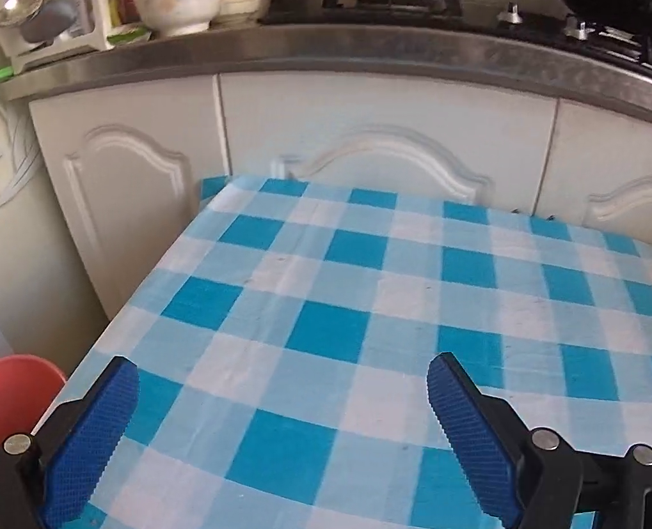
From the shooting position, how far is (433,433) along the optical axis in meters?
0.237

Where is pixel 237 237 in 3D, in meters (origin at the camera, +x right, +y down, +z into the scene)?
(-0.093, -0.028, 0.405)

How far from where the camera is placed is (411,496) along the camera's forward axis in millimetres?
203

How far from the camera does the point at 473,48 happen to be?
334mm

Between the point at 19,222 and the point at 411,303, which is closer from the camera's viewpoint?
the point at 411,303

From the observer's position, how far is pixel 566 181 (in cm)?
41.9

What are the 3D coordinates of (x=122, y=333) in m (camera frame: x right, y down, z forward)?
(-0.169, 0.059, 0.295)

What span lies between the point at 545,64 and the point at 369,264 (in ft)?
0.925

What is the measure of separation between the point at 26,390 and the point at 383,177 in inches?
20.81

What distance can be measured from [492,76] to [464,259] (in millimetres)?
201

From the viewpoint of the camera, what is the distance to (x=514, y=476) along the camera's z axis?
0.066m

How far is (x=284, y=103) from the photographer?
444mm

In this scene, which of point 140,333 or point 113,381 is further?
point 140,333

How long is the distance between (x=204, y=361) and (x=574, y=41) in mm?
559

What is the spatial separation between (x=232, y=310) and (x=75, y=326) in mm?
742

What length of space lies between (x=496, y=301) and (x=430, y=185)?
0.189m

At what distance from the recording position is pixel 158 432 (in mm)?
229

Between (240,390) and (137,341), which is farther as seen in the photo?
(137,341)

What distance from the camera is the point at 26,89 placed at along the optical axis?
1.535 feet

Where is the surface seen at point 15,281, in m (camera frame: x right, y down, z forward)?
(-0.639, 0.040, 0.632)

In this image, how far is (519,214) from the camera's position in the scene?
0.450 meters

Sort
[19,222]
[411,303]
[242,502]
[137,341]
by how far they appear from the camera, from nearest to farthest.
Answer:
[242,502], [137,341], [411,303], [19,222]

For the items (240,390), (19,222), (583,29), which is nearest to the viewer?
(240,390)
